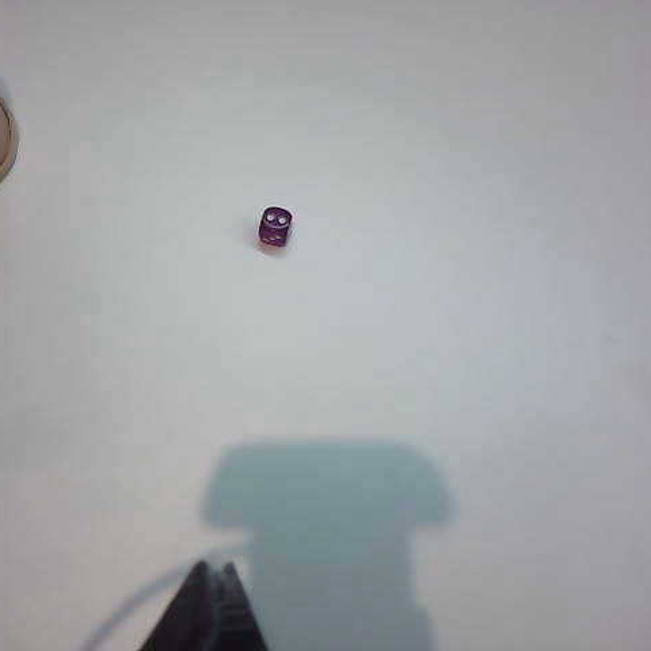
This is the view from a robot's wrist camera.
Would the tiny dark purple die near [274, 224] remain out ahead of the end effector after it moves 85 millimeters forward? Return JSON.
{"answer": true}
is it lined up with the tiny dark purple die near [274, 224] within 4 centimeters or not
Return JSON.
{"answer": true}
